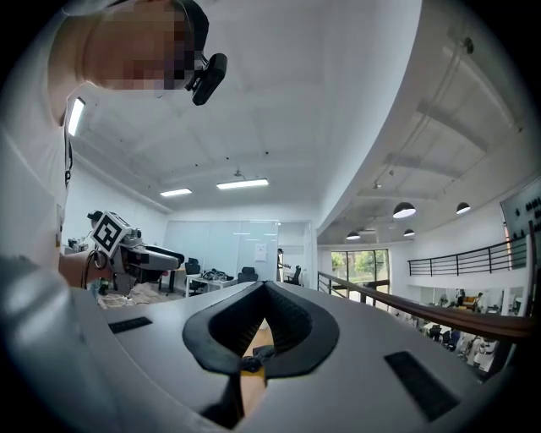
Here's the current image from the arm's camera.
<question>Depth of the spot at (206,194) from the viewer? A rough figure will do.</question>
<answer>Close to 417 cm.</answer>
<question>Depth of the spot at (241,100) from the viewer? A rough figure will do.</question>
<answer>Close to 172 cm.</answer>
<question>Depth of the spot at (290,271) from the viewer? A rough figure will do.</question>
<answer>Close to 554 cm.</answer>
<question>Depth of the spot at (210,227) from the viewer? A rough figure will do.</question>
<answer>Close to 377 cm.</answer>
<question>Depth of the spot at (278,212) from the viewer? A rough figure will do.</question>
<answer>Close to 364 cm.</answer>
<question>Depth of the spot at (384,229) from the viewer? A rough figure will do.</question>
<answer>Close to 469 cm.</answer>
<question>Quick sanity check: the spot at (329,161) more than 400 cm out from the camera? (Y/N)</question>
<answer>N</answer>
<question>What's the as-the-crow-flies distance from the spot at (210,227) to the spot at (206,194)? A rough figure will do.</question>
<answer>Best guess: 124 cm.</answer>
